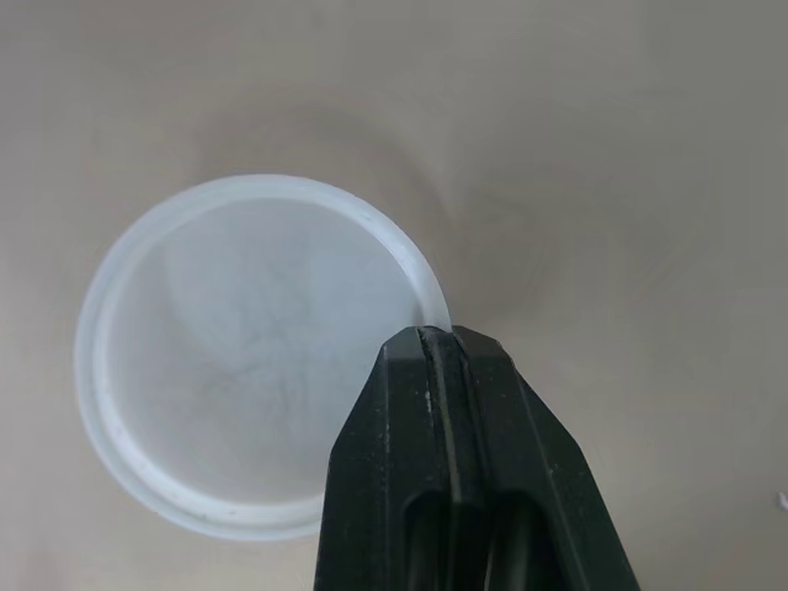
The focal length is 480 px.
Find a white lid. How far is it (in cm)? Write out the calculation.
Position in the image: (239, 314)
Edge pixels: (141, 501), (343, 191)
Size in pixels = sqrt((343 - 141)^2 + (501 - 191)^2) = 370 px
Actual size: about 7.3 cm
Depth = focal length * actual size / size in pixels = 480 * 7.3 / 370 = 9.5 cm
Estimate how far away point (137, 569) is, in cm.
10.8
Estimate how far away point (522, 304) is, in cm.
10.6
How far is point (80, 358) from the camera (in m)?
0.10
